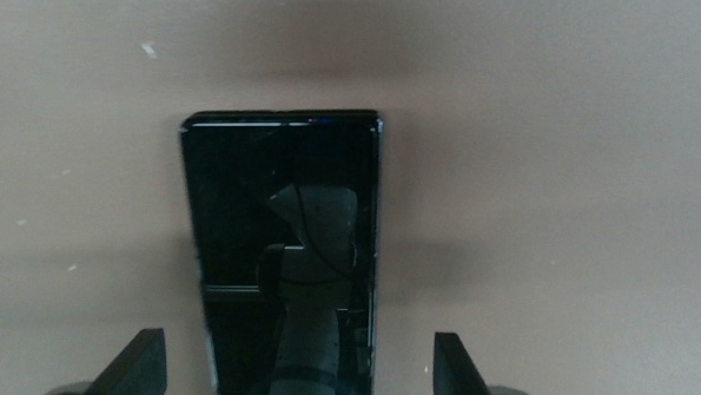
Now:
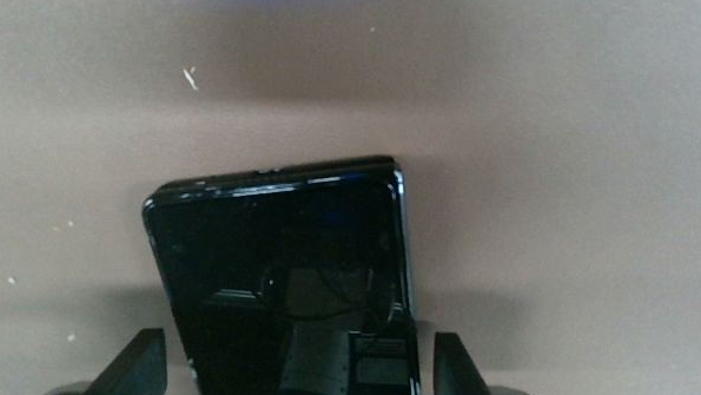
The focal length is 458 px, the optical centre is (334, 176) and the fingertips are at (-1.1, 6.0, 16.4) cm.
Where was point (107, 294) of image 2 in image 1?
[140, 242]
